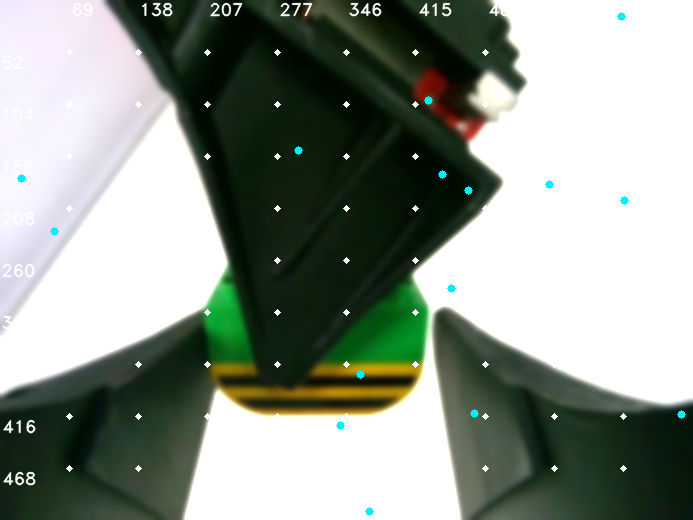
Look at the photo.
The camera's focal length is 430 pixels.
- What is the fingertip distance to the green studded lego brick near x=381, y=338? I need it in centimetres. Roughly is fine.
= 4
